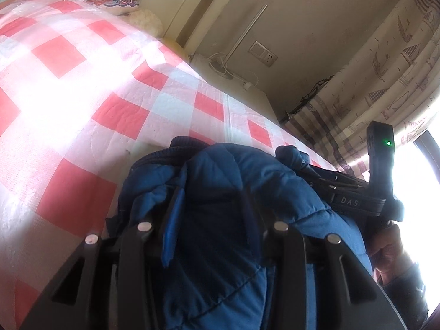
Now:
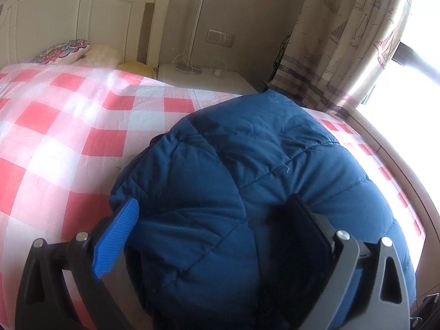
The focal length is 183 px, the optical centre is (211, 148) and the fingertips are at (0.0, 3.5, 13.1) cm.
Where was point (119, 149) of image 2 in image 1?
[135, 130]
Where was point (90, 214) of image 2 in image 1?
[80, 196]
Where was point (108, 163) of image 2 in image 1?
[118, 141]
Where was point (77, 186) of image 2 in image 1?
[72, 155]
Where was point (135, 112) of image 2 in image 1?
[163, 95]
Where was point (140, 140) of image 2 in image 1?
[160, 129]
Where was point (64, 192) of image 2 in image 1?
[56, 156]
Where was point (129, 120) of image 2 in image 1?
[154, 101]
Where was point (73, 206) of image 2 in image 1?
[61, 178]
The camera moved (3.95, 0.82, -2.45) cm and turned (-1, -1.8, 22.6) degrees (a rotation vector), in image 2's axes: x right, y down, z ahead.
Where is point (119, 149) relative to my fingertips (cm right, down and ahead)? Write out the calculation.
Same point in image 1: (135, 130)
Lens distortion: too large to triangulate
Depth ≈ 21.8 cm
Right of the camera ≈ -12.0 cm
Down from the camera ≈ 0.1 cm
Offset = (right, down, depth) - fingertips = (-12.0, 0.1, 21.8) - (0.0, 3.5, 13.1) = (-12.0, -3.4, 8.7) cm
If I closed now, would that point be between the fingertips? no
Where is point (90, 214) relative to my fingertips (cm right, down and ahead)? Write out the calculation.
Same point in image 1: (80, 196)
Lens distortion: too large to triangulate
Depth ≈ 14.2 cm
Right of the camera ≈ -11.9 cm
Down from the camera ≈ 6.5 cm
Offset = (right, down, depth) - fingertips = (-11.9, 6.5, 14.2) - (0.0, 3.5, 13.1) = (-11.9, 3.0, 1.1) cm
If I closed now, would that point be between the fingertips? no
